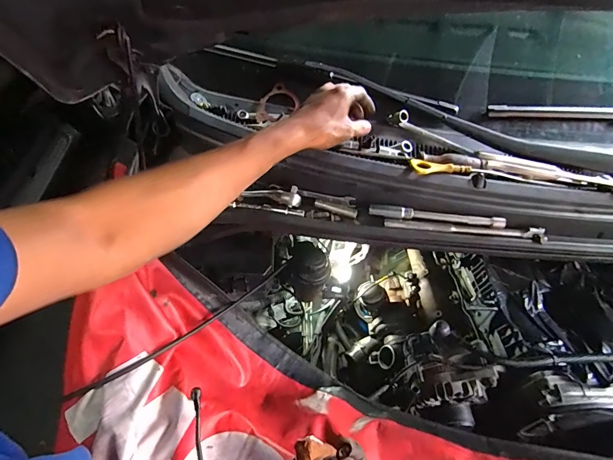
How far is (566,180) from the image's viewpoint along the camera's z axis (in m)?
0.555

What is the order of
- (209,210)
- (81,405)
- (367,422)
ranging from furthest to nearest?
1. (367,422)
2. (81,405)
3. (209,210)

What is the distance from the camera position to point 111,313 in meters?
0.528

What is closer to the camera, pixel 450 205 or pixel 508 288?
pixel 450 205

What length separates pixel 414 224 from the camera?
1.775ft

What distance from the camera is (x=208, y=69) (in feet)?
2.154

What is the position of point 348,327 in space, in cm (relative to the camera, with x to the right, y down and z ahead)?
(15.2, 35.4, 132.6)

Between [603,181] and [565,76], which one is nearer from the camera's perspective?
[603,181]

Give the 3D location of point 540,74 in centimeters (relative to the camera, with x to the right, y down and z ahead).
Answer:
(41.5, -27.6, 64.6)

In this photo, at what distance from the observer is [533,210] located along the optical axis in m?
0.539

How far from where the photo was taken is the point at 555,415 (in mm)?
631

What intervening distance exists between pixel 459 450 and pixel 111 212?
56.9cm

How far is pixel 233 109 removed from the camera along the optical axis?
63.2 centimetres

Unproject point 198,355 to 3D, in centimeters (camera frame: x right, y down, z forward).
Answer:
(-17.7, 20.5, 59.7)

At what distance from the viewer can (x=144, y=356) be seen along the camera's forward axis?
0.535 meters

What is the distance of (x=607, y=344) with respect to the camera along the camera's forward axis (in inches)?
25.01

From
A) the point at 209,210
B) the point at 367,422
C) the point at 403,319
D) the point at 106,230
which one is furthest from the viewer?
the point at 403,319

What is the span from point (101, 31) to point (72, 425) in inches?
20.32

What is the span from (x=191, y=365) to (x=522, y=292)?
632 millimetres

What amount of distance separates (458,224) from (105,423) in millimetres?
567

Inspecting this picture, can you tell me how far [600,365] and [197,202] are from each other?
0.711m

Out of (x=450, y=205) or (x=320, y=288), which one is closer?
(x=450, y=205)

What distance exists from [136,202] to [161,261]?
0.289m
